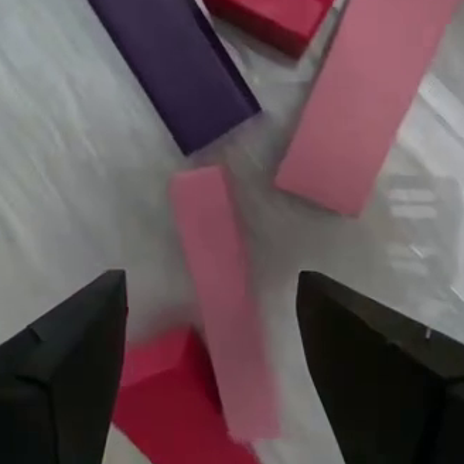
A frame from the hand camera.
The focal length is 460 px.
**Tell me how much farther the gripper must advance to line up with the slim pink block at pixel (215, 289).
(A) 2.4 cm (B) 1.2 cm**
(B)

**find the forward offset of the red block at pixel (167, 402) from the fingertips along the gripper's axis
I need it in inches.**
0.5 in

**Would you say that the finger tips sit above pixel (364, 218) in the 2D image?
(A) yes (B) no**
(B)

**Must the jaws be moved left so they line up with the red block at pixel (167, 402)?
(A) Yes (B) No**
(A)

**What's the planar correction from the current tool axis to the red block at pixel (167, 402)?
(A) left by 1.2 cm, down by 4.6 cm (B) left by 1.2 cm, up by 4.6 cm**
(A)

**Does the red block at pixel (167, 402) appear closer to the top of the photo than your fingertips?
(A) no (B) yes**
(A)

